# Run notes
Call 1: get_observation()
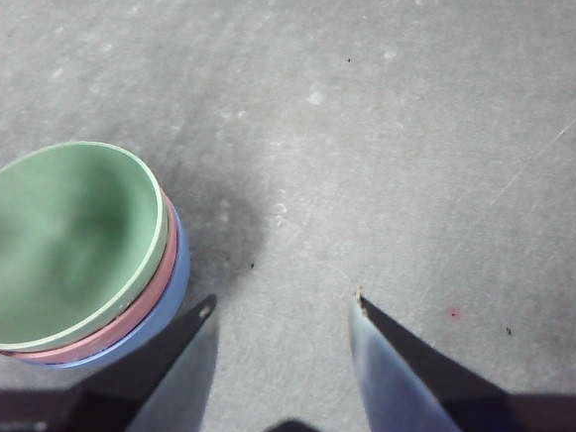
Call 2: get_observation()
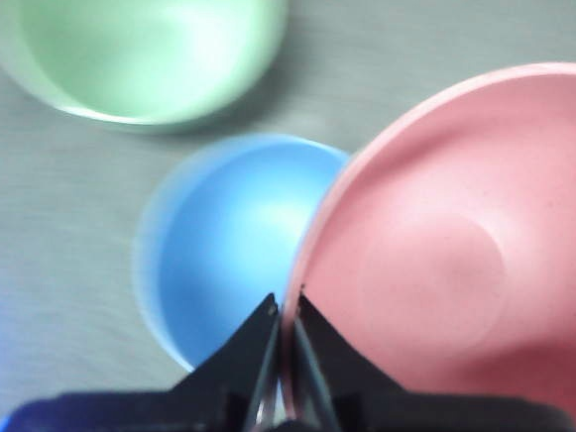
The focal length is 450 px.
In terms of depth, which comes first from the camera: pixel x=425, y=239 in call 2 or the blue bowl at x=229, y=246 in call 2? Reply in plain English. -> Pixel x=425, y=239 in call 2 sits closer.
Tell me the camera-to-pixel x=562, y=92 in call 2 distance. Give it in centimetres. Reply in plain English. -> It's roughly 13.0 cm from the lens.
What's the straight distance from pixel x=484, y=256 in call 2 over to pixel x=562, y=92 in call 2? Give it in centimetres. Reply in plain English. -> Close to 6.7 cm.
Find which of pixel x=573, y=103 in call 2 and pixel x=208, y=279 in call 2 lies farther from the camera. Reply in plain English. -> I think pixel x=208, y=279 in call 2.
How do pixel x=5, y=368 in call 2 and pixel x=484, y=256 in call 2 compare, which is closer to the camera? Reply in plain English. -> Pixel x=484, y=256 in call 2 is closer to the camera.
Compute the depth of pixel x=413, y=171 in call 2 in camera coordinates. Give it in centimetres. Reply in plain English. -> Somewhere near 15.8 cm.
